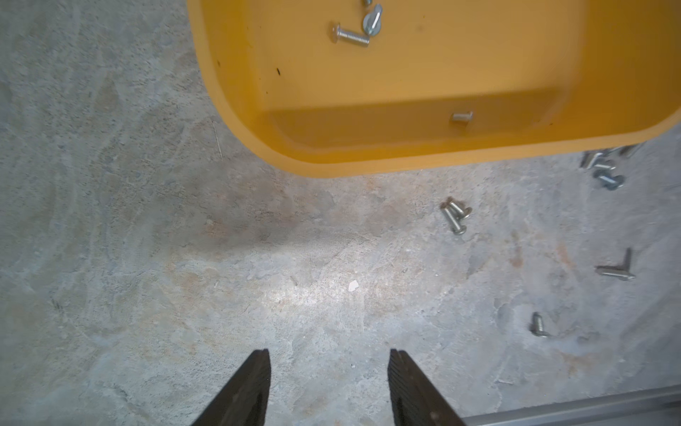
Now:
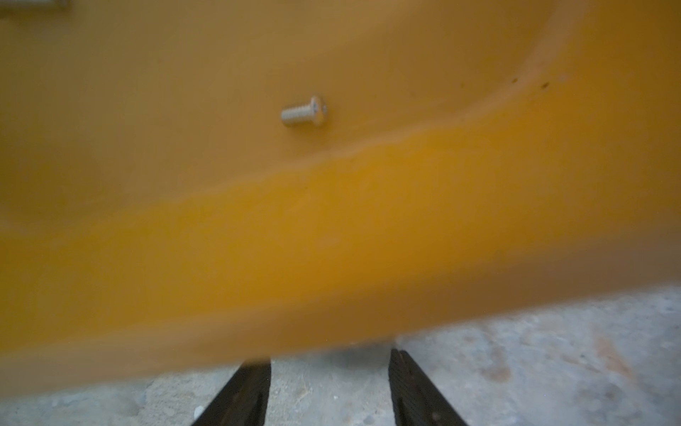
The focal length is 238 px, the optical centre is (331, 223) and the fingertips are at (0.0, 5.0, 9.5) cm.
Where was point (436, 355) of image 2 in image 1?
[491, 250]
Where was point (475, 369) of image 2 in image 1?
[507, 259]
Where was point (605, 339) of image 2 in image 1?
[561, 245]
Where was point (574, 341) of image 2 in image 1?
[549, 245]
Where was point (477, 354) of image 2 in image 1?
[509, 250]
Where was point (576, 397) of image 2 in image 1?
[548, 277]
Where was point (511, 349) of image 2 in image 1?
[524, 248]
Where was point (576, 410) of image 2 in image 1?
[548, 285]
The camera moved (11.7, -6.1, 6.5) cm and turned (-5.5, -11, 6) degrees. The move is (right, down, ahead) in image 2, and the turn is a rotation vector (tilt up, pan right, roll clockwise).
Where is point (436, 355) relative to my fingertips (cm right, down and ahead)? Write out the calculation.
In image 1: (491, 250)
Lens distortion: small
Corrected for the turn = (491, 250) rotated by (5.5, 11, -6) degrees = (569, 207)
Shift in y = 207 − 355 = -148 px
Pixels from centre = 207 − 223 = -16 px
Depth = (focal length × move down − pixels from centre × move ahead) / shift = (238 × (-6.1) − (-16) × 6.5) / (-148) = (-1451.8 − (-104)) / (-148) = -1347.8 / (-148) = 9.1 cm
Right of the camera ≈ 4.0 cm
Down from the camera ≈ 4.7 cm
From the fingertips = (right, down, depth) − fingertips = (4.0, 4.7, 9.1) − (0.0, 5.0, 9.5) = (4.0, -0.3, -0.4) cm
Between the fingers? maybe
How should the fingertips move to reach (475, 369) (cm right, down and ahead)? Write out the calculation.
In image 1: (507, 259)
Lens distortion: small
Corrected for the turn = (507, 259) rotated by (5.5, 11, -6) degrees = (591, 216)
Shift in y = 216 − 369 = -153 px
Pixels from centre = 216 − 223 = -7 px
Depth = (focal length × move down − pixels from centre × move ahead) / shift = (238 × (-6.1) − (-7) × 6.5) / (-153) = (-1451.8 − (-45.5)) / (-153) = -1406.3 / (-153) = 9.2 cm
Right of the camera ≈ 5.6 cm
Down from the camera ≈ 5.3 cm
From the fingertips = (right, down, depth) − fingertips = (5.6, 5.3, 9.2) − (0.0, 5.0, 9.5) = (5.6, 0.3, -0.3) cm
Between the fingers? no
